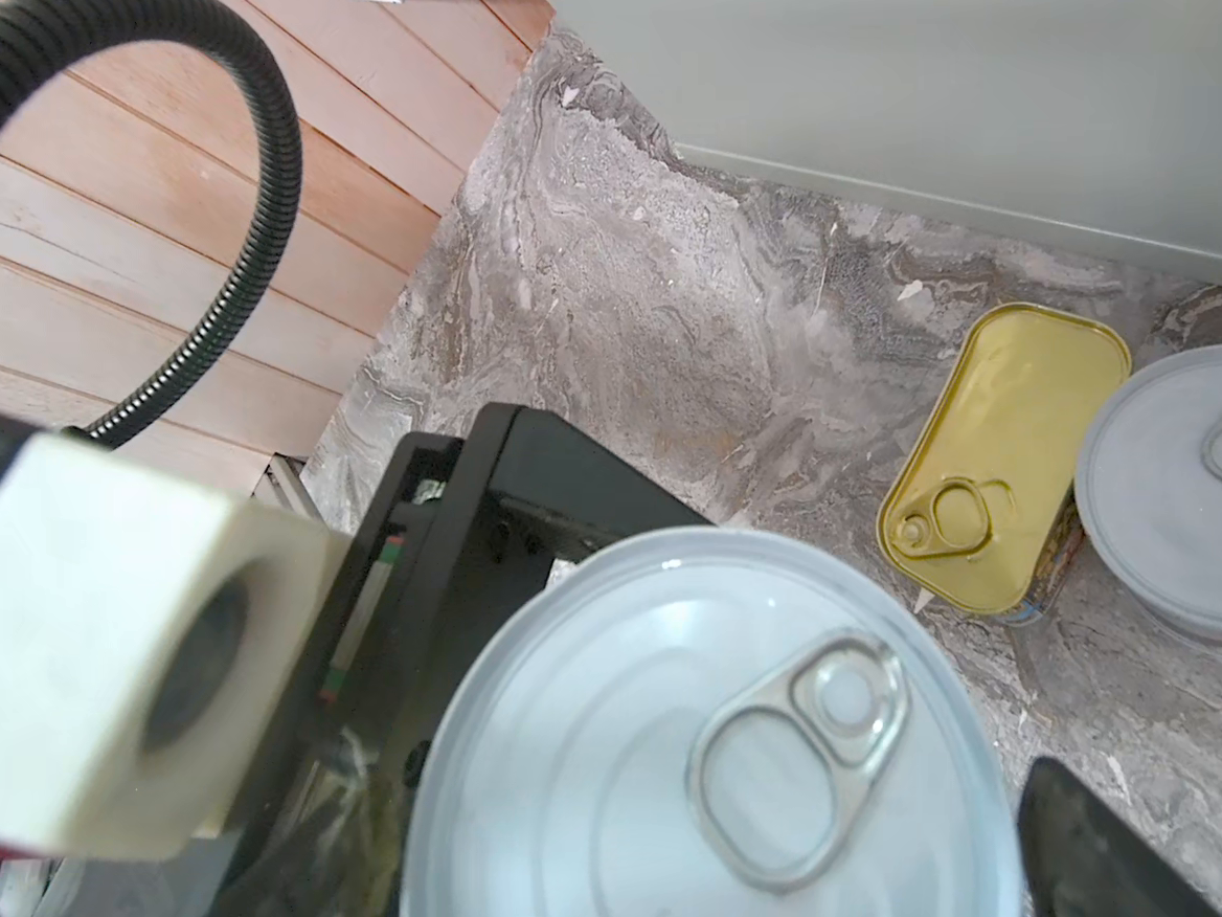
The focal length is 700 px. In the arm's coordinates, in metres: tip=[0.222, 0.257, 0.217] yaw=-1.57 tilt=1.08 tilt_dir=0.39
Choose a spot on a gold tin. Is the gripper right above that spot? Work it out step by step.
Gold tin: at (975, 523)
Going straight down, the gripper lands at: (692, 799)
Offset right in the picture ≈ 0.007 m
Offset up in the picture ≈ 0.075 m
Picture right, in the arm's axes = (cos(yaw), sin(yaw)) = (cos(-1.57), sin(-1.57)) = (0.001, -1.000)
Picture up, in the arm's axes = (-sin(yaw), cos(yaw)) = (1.000, 0.001)
Move = offset right × picture right + offset up × picture up = 0.007 × (0.001, -1.000) + 0.075 × (1.000, 0.001) = (0.075, -0.007) m
Goal = tip + move = (0.222, 0.257) + (0.075, -0.007) = (0.297, 0.250) m
Distance to move = √(0.075² + (-0.007)²) = 0.075 m
Lined up (within 0.02 m)? 0.075 ≥ 0.02, so no
